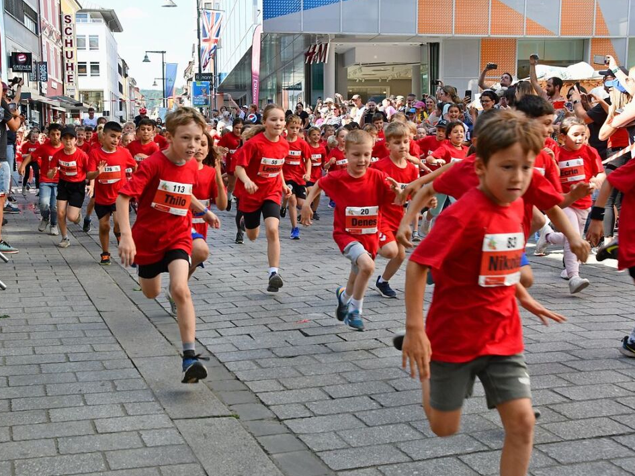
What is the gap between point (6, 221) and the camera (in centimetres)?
1502

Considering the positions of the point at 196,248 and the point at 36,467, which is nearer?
the point at 36,467

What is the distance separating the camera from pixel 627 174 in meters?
5.50

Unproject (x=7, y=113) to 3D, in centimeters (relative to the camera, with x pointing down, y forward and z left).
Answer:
(-187, 1253, 466)

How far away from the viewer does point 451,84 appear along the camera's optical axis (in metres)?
30.5

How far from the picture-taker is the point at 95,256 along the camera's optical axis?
11127 mm

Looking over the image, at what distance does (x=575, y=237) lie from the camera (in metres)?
4.14

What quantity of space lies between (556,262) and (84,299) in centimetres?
576

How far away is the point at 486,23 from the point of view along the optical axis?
2971 cm

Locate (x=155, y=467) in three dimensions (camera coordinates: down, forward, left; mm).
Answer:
(1070, 3860, 754)

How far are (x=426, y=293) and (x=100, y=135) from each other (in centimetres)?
631

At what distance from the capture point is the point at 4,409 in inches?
185

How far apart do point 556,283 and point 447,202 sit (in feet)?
14.9

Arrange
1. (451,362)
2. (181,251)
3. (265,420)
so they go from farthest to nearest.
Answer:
(181,251) → (265,420) → (451,362)

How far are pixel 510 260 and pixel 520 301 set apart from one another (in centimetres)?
51

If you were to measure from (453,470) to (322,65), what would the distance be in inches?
1157

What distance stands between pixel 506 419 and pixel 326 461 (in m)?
1.14

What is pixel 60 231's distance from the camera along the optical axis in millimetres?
12544

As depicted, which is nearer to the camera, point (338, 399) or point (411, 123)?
point (338, 399)

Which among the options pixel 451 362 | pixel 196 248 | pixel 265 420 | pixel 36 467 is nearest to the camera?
pixel 451 362

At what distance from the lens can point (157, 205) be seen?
583 cm

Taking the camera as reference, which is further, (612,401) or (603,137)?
(603,137)

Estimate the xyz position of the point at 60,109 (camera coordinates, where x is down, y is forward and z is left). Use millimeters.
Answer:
(-10252, 66119, 20450)
